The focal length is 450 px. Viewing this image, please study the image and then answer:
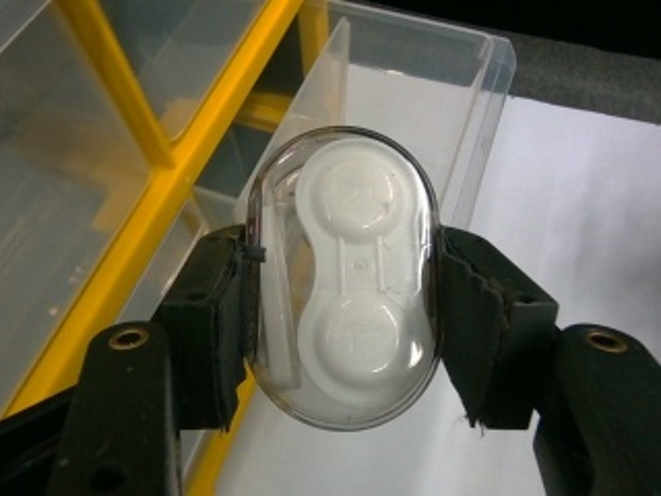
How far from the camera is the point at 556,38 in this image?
1.347m

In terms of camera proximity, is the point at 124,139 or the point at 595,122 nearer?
the point at 124,139

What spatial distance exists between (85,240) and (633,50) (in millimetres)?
1615

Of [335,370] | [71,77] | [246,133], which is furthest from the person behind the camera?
[246,133]

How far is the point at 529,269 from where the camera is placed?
36.5 centimetres

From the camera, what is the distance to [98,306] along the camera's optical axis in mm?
125

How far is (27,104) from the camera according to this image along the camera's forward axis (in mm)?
99

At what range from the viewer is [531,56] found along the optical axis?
1.343 metres

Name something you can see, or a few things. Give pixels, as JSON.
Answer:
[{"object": "pulled-out clear drawer", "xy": [436, 114]}]

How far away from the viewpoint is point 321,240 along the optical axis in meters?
0.084

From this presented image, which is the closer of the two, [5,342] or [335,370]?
[335,370]

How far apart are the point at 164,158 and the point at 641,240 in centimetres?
38.5

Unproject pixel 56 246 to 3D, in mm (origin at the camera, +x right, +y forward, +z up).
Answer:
(-75, 118, 0)

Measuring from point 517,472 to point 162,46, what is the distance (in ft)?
1.033

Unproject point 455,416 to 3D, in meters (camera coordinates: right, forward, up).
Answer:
(0.085, 0.313, -0.115)

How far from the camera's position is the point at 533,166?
413 millimetres

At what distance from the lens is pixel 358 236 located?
84 mm

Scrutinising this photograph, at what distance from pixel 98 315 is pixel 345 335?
0.083m
